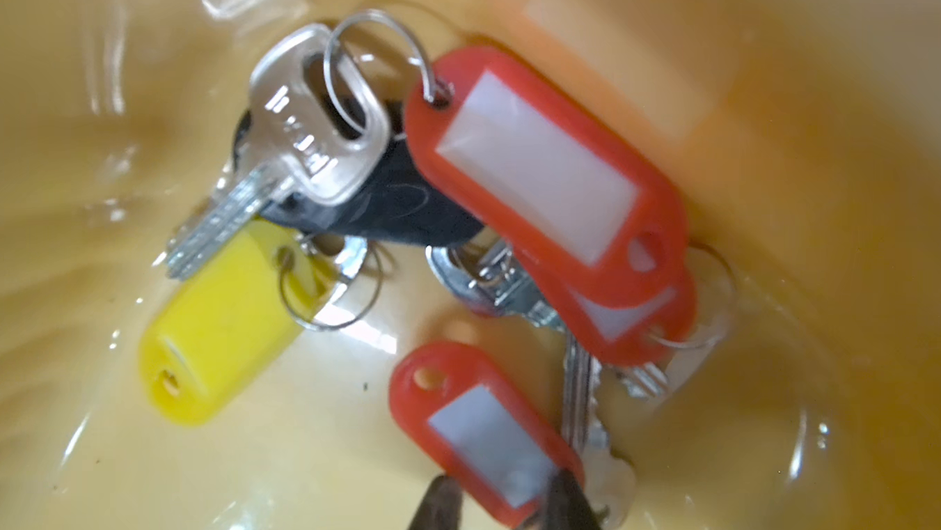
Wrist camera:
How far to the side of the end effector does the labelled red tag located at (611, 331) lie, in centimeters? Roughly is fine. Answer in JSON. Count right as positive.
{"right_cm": 2}

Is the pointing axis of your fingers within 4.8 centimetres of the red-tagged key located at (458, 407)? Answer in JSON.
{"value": true}

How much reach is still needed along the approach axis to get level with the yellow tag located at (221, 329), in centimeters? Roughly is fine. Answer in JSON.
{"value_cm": 1}

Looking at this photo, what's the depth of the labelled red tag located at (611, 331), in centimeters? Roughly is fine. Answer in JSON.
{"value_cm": 8}

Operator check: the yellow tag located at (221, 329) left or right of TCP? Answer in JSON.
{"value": "left"}

